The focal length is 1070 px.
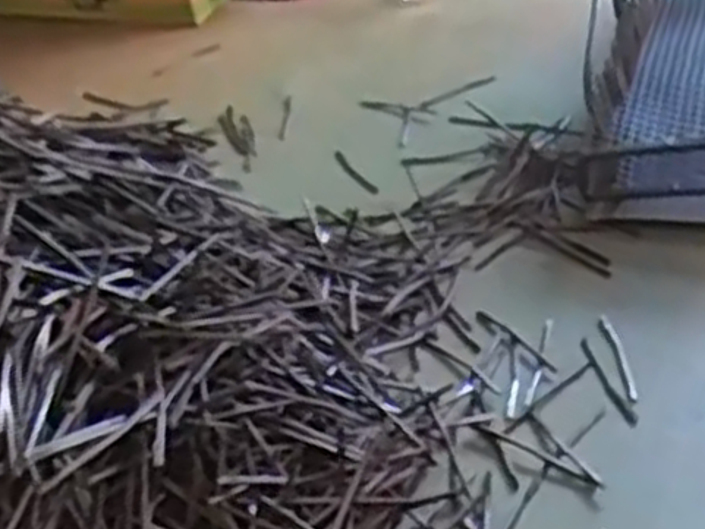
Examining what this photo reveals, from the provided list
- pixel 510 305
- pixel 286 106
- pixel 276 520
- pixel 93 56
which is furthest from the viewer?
pixel 93 56

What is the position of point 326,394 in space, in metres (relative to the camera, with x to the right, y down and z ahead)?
(-0.015, 0.082, 0.681)

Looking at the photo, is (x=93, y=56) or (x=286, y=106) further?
(x=93, y=56)

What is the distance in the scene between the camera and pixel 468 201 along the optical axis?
947 millimetres

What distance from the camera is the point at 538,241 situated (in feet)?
2.918

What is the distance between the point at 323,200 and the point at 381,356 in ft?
1.001

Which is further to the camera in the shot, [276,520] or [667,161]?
[667,161]

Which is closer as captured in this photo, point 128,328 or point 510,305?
point 128,328

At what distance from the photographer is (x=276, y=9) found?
4.625 ft

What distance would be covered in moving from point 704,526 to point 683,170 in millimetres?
342

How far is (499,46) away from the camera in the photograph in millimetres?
1293

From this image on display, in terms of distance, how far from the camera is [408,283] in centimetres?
83.7

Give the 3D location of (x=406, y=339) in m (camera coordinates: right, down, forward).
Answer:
(0.041, 0.055, 0.797)

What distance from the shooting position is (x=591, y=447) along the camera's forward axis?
0.669 m

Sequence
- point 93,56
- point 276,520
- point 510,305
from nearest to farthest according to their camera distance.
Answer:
point 276,520, point 510,305, point 93,56

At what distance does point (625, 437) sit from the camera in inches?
26.61

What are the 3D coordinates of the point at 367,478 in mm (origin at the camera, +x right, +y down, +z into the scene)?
(9, 125, 627)

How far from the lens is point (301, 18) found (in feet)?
4.602

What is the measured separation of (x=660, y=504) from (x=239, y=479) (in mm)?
247

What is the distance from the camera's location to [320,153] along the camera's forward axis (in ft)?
3.574

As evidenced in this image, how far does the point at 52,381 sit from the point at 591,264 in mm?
443

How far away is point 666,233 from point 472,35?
0.513 m

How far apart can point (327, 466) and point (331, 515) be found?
35 millimetres
